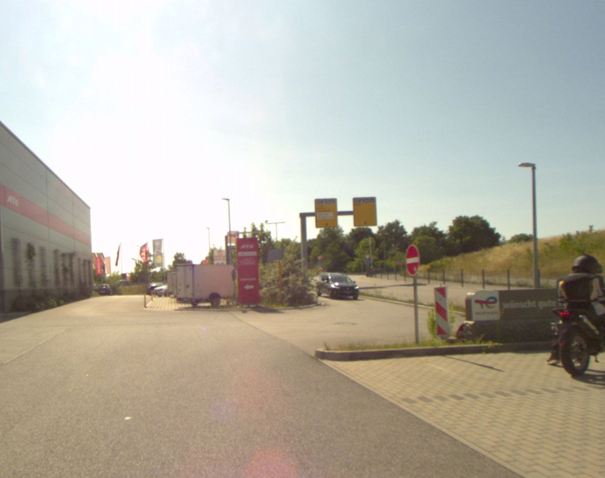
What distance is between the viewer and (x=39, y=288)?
22.7 m

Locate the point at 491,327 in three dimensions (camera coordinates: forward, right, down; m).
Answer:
(9.61, 3.43, 1.75)

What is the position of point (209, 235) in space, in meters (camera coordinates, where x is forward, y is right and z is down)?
(55.48, -11.97, -0.46)

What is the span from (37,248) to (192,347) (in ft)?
60.8

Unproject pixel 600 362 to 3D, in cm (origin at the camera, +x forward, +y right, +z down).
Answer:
(733, 399, 179)

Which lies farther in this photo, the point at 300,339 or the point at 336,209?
the point at 336,209

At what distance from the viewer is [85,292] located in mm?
35582

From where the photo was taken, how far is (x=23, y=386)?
6.41 metres

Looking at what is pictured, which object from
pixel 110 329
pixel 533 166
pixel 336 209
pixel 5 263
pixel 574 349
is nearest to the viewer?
pixel 574 349

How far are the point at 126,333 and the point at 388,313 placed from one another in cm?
1202

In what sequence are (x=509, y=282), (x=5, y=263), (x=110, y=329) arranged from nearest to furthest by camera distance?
(x=110, y=329), (x=5, y=263), (x=509, y=282)

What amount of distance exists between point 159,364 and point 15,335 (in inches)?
294

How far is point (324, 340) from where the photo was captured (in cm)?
1199

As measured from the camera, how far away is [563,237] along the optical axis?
1867 inches

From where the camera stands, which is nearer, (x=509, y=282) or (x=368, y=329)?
(x=368, y=329)

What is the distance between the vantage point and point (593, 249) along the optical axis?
42.5m

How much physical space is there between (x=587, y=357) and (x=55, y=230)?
29.5 metres

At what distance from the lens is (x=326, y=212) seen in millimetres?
48546

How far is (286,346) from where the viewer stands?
10770 mm

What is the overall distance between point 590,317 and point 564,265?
3812cm

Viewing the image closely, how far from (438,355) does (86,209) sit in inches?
1544

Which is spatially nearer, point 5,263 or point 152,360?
point 152,360

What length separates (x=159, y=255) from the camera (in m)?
61.4
